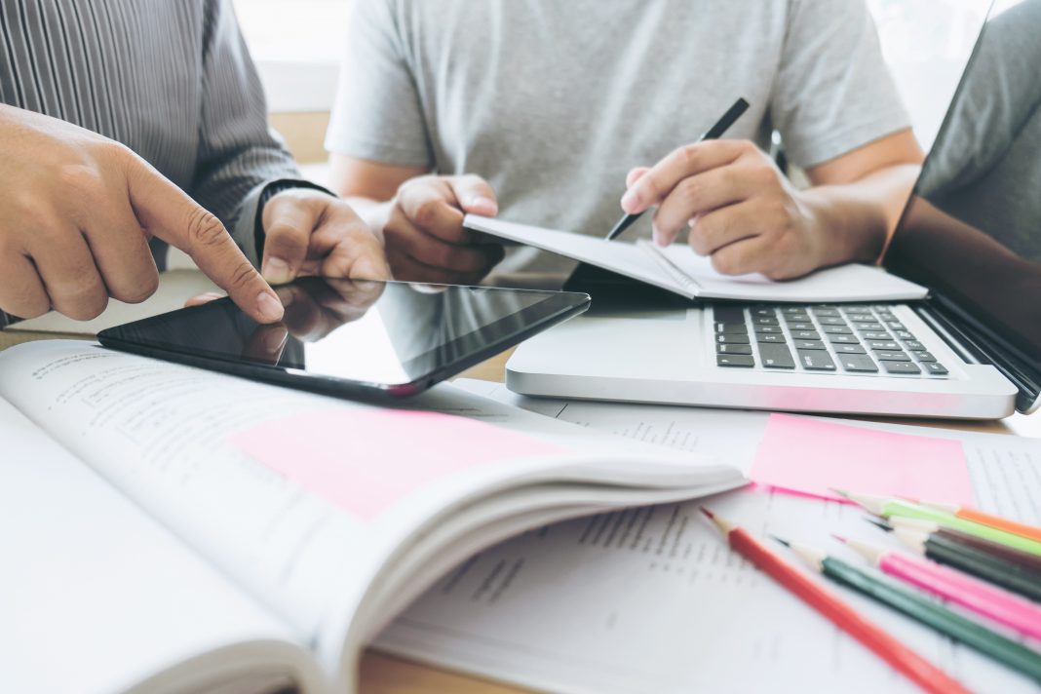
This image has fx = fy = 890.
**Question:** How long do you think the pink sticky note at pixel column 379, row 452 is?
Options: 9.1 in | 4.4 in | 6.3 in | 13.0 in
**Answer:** 4.4 in

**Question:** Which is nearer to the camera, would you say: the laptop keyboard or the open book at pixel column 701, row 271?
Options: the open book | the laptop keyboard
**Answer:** the laptop keyboard

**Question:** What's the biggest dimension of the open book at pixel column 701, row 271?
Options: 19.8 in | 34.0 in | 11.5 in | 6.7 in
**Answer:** 11.5 in

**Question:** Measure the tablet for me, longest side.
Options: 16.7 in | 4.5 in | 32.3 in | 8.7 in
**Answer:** 8.7 in

